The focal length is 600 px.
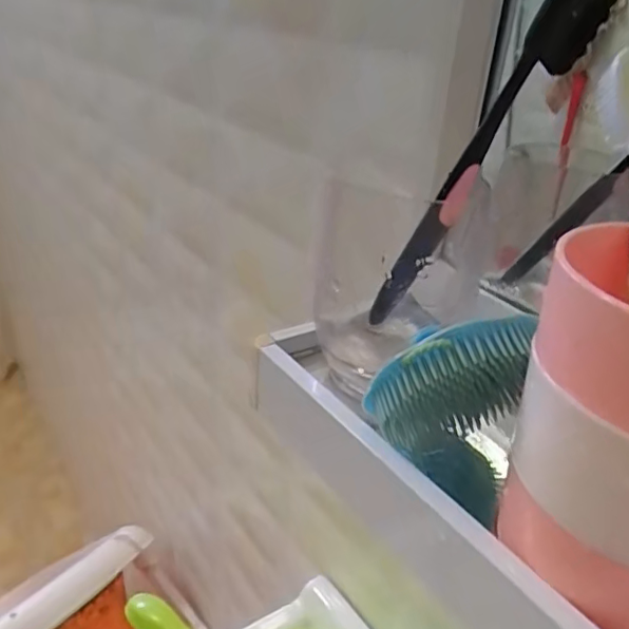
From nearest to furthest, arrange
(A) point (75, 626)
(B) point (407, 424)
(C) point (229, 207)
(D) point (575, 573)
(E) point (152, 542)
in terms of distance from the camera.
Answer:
(D) point (575, 573)
(B) point (407, 424)
(C) point (229, 207)
(A) point (75, 626)
(E) point (152, 542)

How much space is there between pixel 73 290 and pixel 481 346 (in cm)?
110.8

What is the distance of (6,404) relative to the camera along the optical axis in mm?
1722

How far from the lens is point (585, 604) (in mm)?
183

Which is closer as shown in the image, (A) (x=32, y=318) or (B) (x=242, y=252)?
(B) (x=242, y=252)

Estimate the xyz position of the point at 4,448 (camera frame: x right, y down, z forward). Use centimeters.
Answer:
(-76.7, 33.1, 150.1)

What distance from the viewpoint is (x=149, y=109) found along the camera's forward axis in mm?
694

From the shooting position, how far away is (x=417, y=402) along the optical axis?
0.706 ft

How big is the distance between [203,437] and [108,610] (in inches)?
10.24

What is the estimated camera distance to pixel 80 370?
133.5 centimetres

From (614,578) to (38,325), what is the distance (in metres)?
1.38

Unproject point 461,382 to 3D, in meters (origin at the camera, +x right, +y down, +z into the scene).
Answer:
(0.052, 0.024, 0.211)

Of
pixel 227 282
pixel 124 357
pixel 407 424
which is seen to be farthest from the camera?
pixel 124 357

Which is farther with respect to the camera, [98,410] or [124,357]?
[98,410]

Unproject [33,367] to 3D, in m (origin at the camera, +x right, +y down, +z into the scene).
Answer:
(-0.689, 0.130, 1.483)

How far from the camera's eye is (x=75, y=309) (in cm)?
122.5

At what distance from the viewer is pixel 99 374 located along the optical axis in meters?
1.30

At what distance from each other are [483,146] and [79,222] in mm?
911

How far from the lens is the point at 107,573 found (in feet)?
2.48

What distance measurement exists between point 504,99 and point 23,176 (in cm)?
109.6

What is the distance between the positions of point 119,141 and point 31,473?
108.5 centimetres

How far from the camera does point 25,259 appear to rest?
1.27m

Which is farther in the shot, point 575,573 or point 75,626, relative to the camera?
point 75,626
